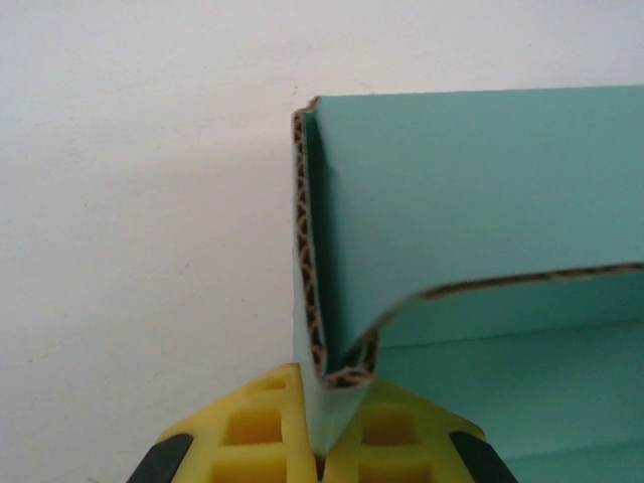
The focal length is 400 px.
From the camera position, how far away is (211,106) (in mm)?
182

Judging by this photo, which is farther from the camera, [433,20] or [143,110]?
[433,20]

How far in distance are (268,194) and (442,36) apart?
14.8cm

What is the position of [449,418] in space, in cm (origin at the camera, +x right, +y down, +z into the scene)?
(2.3, 3.0, 6.8)

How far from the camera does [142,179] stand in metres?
0.160

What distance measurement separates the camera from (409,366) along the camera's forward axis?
0.435 ft

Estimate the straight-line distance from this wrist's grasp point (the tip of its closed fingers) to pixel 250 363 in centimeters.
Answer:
4.7

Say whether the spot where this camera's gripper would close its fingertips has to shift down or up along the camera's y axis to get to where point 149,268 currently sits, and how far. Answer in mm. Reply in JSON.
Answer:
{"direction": "up", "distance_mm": 25}

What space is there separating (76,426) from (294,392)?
0.276 feet

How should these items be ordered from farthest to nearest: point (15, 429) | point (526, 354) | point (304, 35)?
point (304, 35) → point (526, 354) → point (15, 429)

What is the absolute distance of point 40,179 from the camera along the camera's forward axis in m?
0.155

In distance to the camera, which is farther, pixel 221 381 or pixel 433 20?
pixel 433 20

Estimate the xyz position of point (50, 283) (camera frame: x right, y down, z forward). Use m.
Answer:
(-0.094, 0.015, 0.137)

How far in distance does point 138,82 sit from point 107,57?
0.023 metres

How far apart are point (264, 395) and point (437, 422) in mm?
32

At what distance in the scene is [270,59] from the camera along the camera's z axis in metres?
0.200

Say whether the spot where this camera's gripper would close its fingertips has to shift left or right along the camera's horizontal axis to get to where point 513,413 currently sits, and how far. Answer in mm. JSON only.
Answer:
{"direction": "right", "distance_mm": 62}

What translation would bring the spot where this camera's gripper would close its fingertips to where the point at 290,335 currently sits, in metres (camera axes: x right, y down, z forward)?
(-0.012, -0.002, 0.045)

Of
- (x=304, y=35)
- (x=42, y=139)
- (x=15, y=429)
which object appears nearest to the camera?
(x=15, y=429)

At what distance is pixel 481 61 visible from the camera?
21.9 centimetres

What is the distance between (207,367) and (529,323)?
0.363ft

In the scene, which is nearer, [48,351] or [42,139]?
[48,351]

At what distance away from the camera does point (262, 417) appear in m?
0.071

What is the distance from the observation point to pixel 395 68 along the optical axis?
0.208 m

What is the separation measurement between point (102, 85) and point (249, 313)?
0.130 m

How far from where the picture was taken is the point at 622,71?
0.229 metres

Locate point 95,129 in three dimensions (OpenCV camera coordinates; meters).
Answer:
(-0.096, -0.048, 0.169)
